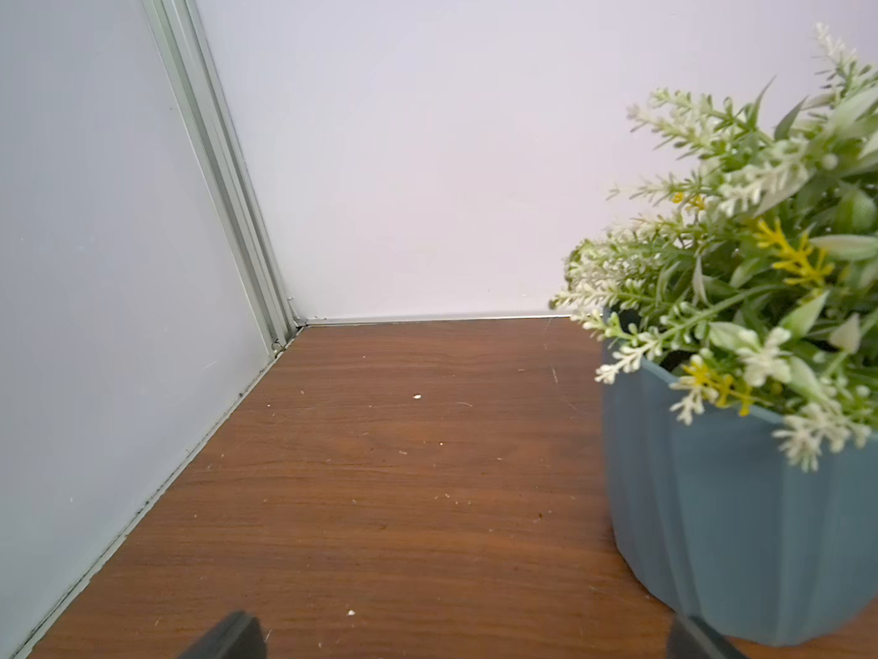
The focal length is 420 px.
the plant at [842, 274] lateral offset from the fingertips ... Right by 0.10 metres
vertical error from the gripper's centerline to the plant at [842, 274], wrist view ... Up by 0.06 metres
the plant at [842, 274] forward separation from the gripper tips along the approach axis ... 0.05 metres
